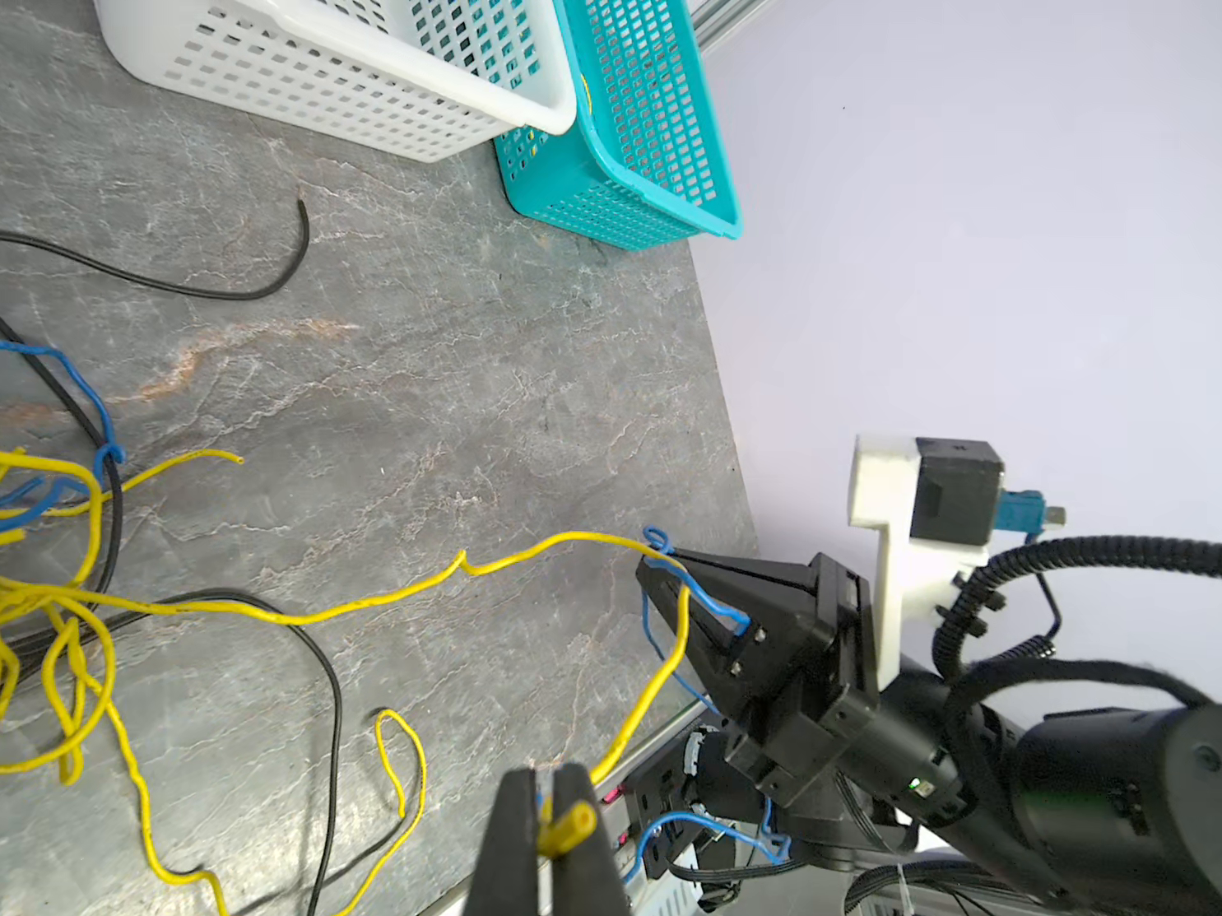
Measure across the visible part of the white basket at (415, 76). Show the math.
Actual span ≈ 23.2 cm
Edges: (145, 80), (571, 80)
Apparent span = 571 - 145 = 426 px
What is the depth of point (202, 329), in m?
0.266
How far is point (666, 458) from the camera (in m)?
0.556
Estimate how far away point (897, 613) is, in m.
0.216
